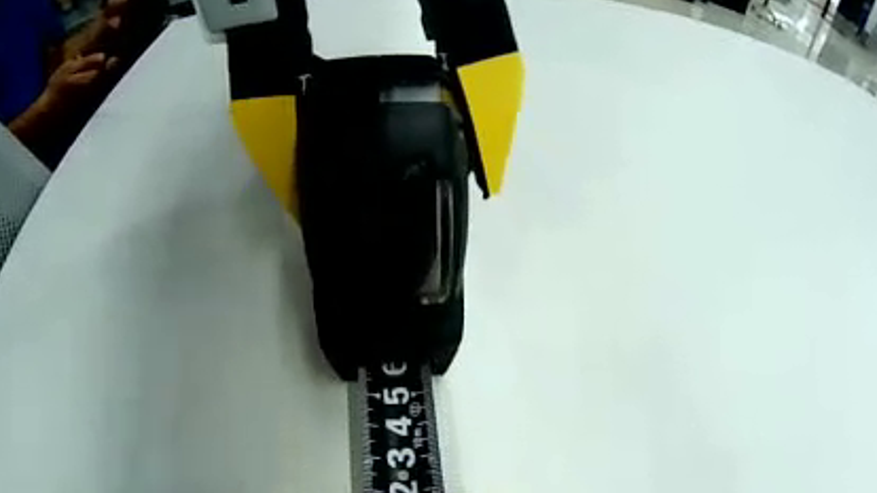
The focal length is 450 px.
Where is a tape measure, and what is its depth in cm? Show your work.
Location: (403, 462)
Edge pixels: (362, 465), (439, 461)
Size in the image = sqrt((439 - 362)^2 + (465 - 461)^2) = 77 px
Actual size ≈ 2.2 cm
Depth = focal length * actual size / size in the image = 450 * 2.2 / 77 = 12.9 cm
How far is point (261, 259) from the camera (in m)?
0.184
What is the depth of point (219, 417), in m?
0.144
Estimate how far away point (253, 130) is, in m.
0.126
